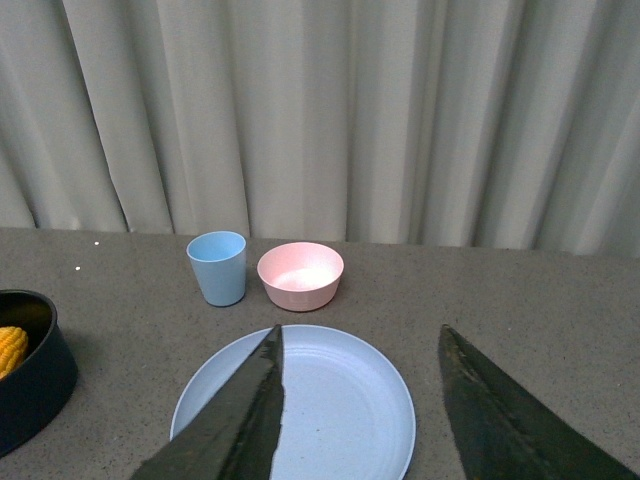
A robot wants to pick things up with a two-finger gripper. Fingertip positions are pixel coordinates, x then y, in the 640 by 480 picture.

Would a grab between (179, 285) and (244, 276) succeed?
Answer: No

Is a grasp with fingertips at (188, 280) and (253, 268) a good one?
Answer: Yes

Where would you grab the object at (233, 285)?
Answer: [[188, 280], [252, 272]]

